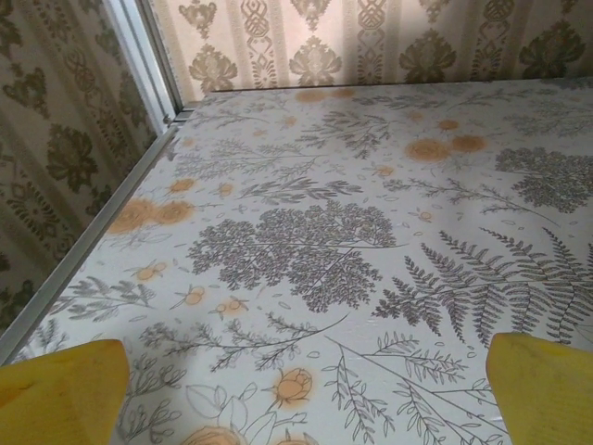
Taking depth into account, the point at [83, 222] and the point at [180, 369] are 0.260 m apart.
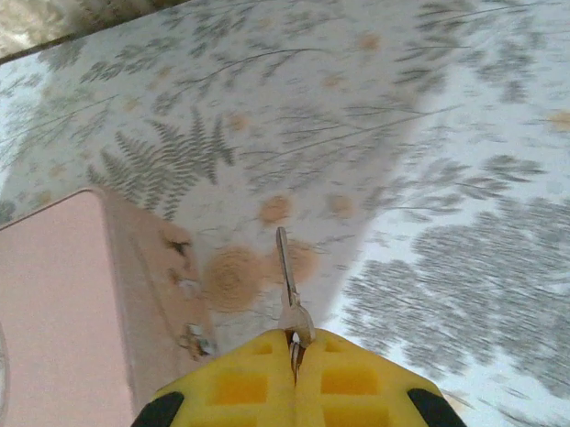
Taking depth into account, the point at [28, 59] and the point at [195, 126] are 0.235 m apart.
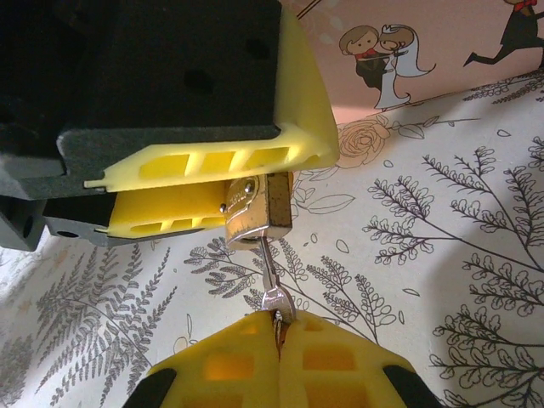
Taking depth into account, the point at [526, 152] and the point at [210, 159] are 0.095 m apart.
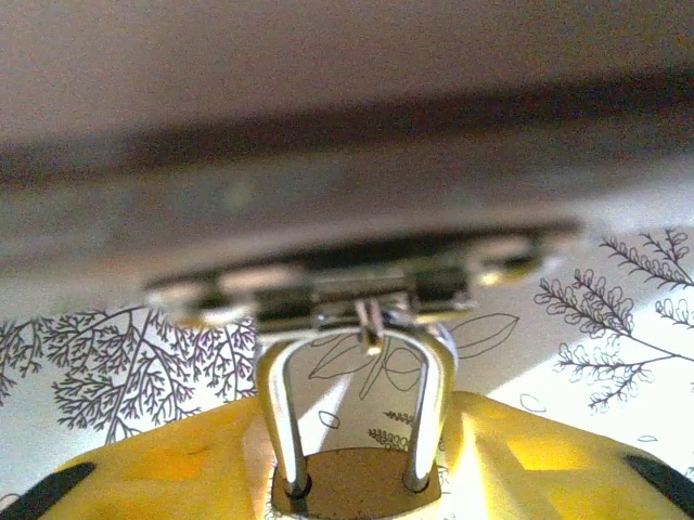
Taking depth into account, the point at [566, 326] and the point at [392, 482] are 0.054 m apart.
